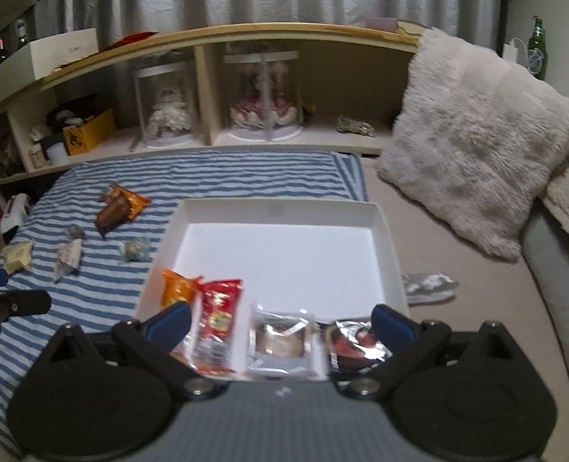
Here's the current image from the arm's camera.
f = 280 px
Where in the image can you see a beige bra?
Beige bra not visible.
Camera distance of pixel (79, 210)? Report lengths in centimeters. Number only.
47.2
Distance of the white box at (390, 249) from the lens? Report lengths in centimeters. Number only.
36.4
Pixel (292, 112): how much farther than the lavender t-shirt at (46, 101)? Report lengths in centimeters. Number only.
Lavender t-shirt not visible.
